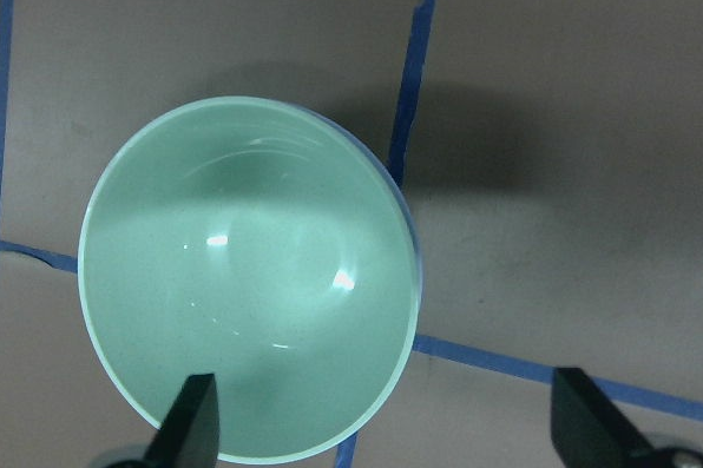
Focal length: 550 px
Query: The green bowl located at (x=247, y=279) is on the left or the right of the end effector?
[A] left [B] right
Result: [A]
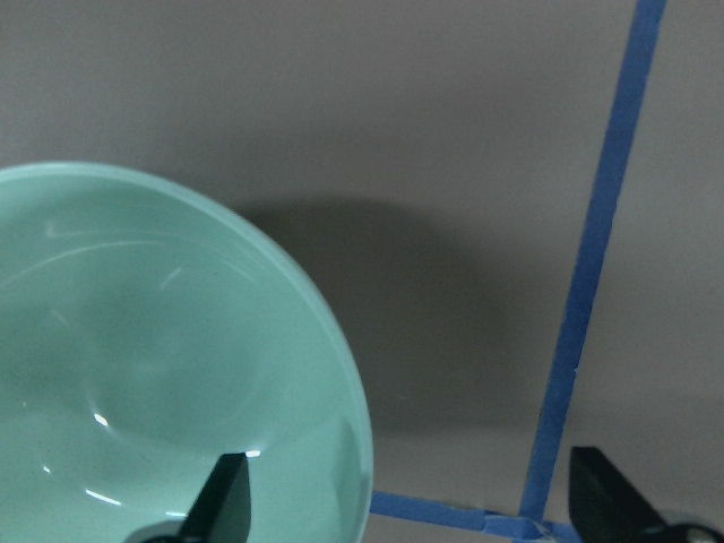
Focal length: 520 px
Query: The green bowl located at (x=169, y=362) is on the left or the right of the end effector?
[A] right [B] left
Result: [B]
